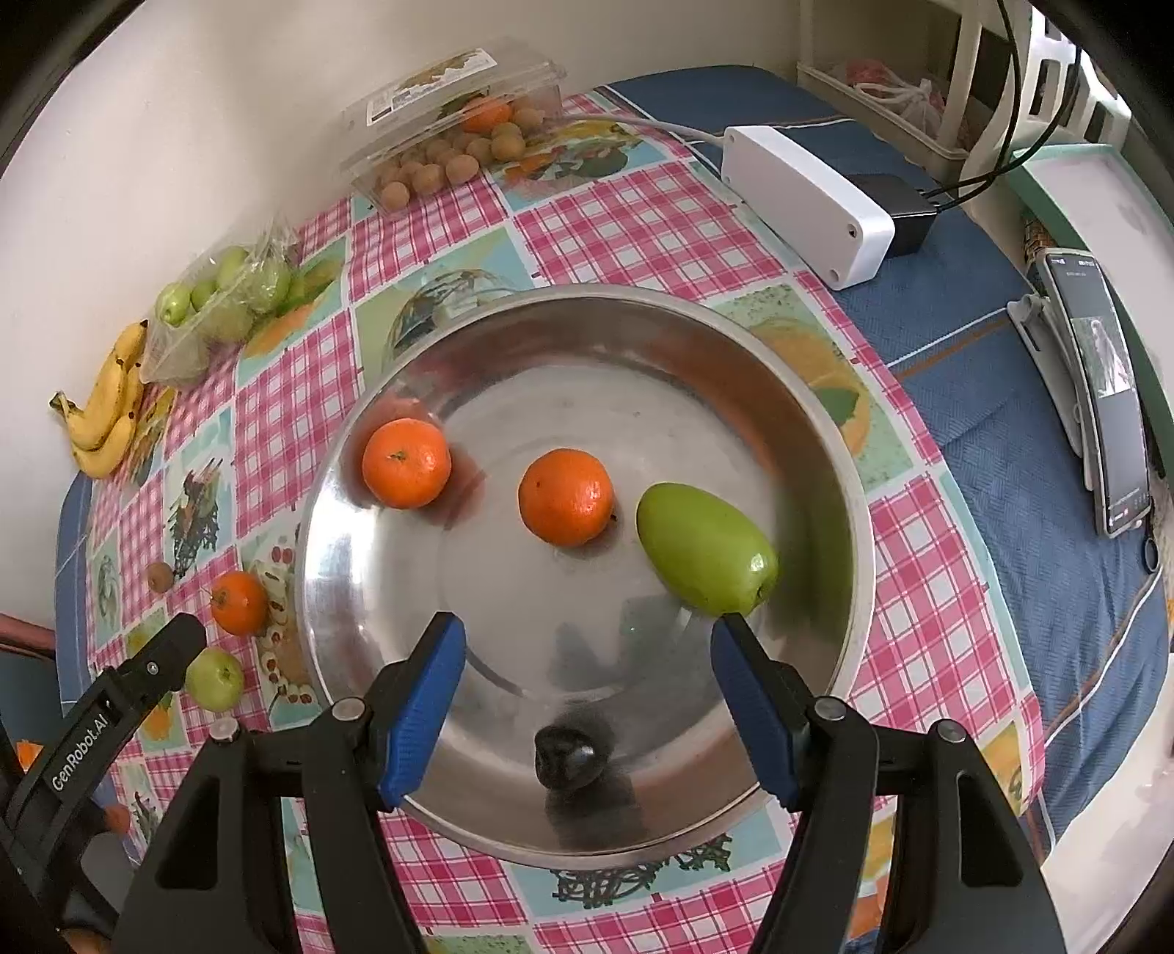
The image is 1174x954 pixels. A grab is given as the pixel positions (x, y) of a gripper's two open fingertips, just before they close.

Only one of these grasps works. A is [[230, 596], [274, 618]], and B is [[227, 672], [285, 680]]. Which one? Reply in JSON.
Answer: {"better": "A", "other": "misses"}

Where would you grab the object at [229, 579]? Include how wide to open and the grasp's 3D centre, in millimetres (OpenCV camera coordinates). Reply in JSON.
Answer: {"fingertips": [[243, 670], [262, 540]], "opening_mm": 78, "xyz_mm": [-191, 59, 201]}

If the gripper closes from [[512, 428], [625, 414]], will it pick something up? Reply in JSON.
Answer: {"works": false, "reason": "misses"}

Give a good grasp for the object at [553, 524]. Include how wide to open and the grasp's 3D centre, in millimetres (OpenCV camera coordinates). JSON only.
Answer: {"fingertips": [[518, 553], [627, 461]], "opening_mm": 57, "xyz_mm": [-5, 1, 179]}

